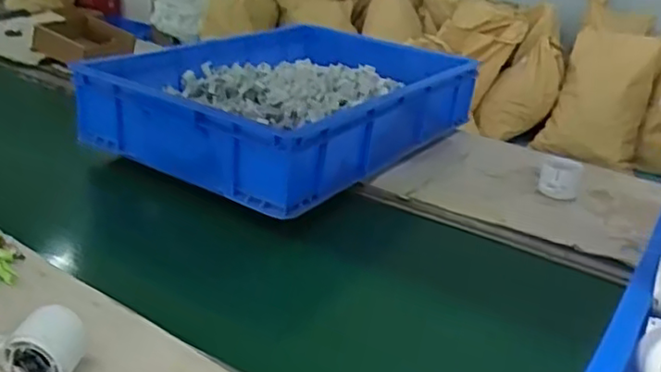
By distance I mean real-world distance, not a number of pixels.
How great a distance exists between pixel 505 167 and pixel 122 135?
0.58 metres

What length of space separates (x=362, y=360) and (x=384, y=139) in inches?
14.23

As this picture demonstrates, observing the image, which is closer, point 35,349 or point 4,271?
point 35,349

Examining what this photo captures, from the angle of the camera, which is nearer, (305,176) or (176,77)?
(305,176)

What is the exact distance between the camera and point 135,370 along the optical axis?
22.61 inches

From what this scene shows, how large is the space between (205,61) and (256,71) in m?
0.09

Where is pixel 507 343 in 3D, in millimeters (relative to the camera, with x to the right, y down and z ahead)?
(191, 170, 719)

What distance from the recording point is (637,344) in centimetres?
49.1

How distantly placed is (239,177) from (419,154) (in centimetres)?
36.1

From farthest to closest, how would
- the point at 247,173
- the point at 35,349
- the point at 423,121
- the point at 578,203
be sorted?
1. the point at 423,121
2. the point at 578,203
3. the point at 247,173
4. the point at 35,349

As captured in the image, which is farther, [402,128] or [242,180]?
[402,128]

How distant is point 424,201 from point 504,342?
26.8 centimetres

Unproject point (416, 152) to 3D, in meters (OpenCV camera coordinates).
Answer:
(0.137, -0.054, 1.071)

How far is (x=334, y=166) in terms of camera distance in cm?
87.5

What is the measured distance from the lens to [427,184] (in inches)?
38.76

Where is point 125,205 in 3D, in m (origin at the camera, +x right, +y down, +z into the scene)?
(-0.305, 0.030, 0.994)

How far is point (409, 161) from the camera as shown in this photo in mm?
1045

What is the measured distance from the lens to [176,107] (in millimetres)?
866

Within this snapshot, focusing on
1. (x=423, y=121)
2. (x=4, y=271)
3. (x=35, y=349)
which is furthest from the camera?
(x=423, y=121)

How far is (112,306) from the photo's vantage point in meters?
0.67

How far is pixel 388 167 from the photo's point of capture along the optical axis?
1.01m

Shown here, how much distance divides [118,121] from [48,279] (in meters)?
0.28

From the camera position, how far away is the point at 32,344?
53.9 centimetres
